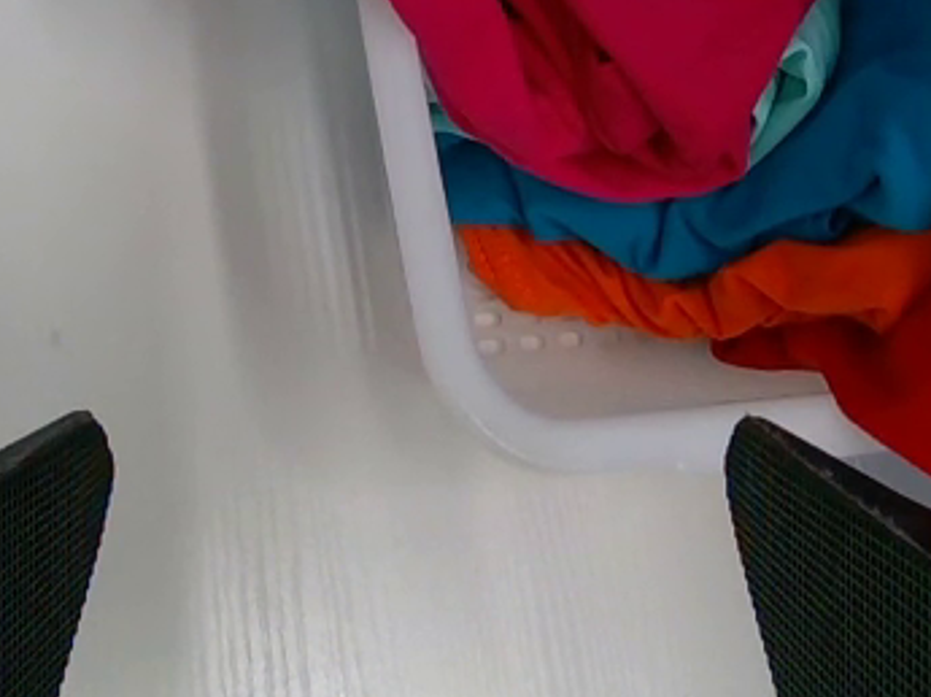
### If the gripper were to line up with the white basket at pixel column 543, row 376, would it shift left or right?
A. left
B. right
B. right

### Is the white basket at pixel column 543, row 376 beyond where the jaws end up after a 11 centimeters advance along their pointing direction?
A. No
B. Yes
B. Yes

